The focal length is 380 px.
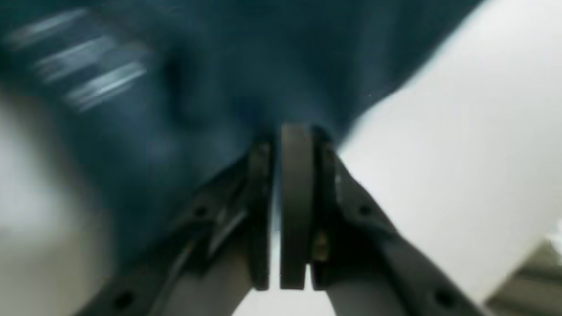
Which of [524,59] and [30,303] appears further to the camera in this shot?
[524,59]

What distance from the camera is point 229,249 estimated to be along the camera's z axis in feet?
0.277

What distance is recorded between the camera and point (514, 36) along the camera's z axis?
0.224m

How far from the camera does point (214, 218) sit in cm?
8.3

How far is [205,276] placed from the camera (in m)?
0.076

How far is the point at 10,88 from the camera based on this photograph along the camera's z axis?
0.167 meters

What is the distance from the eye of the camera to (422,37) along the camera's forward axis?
208 millimetres

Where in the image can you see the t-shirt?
[226, 44]

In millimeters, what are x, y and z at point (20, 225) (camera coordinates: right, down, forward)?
(-110, 29, 161)

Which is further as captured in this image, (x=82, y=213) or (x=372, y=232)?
(x=82, y=213)

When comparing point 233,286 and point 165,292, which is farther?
point 233,286

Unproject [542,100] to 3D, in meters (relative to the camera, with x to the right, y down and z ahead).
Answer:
(0.156, -0.035, 0.225)

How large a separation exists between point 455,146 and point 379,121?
48 millimetres

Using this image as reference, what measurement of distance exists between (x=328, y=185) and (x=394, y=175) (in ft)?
0.408

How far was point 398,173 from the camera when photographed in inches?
8.15

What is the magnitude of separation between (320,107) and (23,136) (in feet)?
0.431

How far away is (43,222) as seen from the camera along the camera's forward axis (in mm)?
163

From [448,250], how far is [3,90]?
228mm
